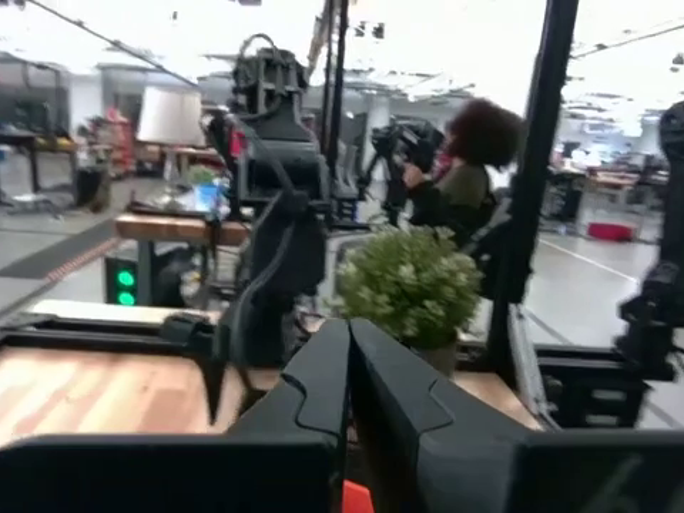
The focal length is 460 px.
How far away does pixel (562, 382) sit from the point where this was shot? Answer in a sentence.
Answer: The camera's distance to pixel (562, 382) comes out to 717 millimeters.
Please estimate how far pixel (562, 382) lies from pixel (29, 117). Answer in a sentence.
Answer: The distance of pixel (562, 382) from pixel (29, 117) is about 5479 millimeters.
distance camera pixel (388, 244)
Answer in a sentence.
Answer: In this image, the depth of pixel (388, 244) is roughly 513 millimeters.
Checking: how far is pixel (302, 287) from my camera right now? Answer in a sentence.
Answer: The photo places pixel (302, 287) at a depth of 412 millimeters.
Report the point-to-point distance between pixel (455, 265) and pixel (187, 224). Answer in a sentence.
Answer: Measured point to point, pixel (455, 265) and pixel (187, 224) are 1335 millimeters apart.
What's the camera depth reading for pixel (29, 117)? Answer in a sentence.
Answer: Pixel (29, 117) appears at a camera distance of 4540 millimeters.
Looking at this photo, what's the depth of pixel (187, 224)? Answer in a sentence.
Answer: Pixel (187, 224) is at a depth of 1646 millimeters.
